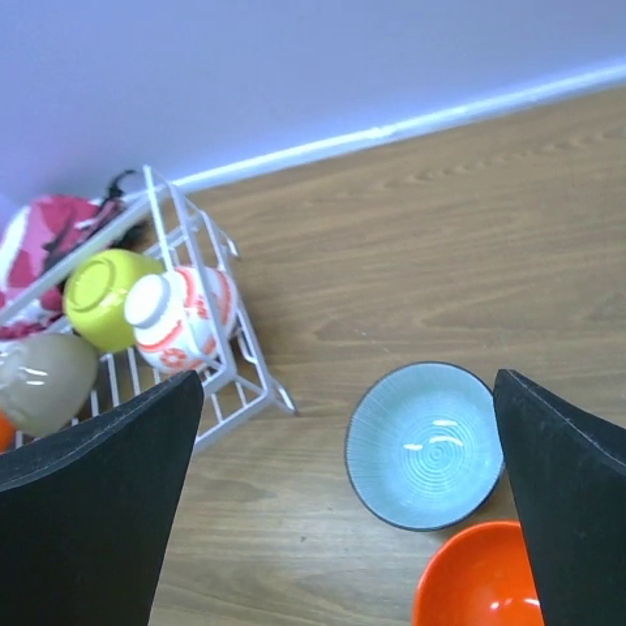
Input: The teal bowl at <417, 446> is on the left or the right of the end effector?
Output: right
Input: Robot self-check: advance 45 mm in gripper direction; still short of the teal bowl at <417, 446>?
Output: Yep.
